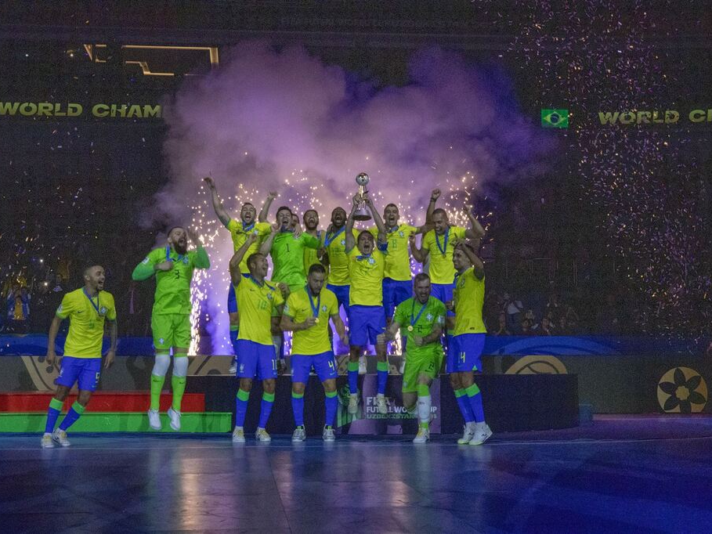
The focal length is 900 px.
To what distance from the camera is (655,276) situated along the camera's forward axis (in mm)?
23546

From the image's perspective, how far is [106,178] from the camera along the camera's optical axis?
24.9m

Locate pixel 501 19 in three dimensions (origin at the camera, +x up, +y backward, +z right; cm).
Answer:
(708, -2562, 417)

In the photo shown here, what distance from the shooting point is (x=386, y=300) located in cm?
1229

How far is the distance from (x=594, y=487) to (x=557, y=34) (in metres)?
21.2

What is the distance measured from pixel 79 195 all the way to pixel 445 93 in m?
10.6

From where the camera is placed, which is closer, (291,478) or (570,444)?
(291,478)

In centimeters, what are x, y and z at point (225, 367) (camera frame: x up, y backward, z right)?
(-181, -1617, -234)

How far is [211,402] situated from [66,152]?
50.9 feet

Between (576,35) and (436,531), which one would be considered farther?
(576,35)

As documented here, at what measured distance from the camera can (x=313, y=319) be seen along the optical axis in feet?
34.2

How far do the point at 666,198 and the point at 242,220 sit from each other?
53.9 feet

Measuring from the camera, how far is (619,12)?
2502 centimetres

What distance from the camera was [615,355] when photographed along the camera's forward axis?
53.1 feet

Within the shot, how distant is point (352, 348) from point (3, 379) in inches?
280

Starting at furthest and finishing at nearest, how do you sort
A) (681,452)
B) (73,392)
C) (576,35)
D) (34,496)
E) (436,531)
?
1. (576,35)
2. (73,392)
3. (681,452)
4. (34,496)
5. (436,531)

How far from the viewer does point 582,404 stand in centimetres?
1447

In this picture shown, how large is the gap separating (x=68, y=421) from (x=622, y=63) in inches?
814

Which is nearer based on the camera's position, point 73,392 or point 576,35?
point 73,392

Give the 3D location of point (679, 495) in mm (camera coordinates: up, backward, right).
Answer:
(-1670, -6523, 2365)

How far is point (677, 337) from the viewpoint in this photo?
1904cm

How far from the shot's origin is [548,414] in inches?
492

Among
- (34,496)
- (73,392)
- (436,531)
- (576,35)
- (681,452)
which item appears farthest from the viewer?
(576,35)
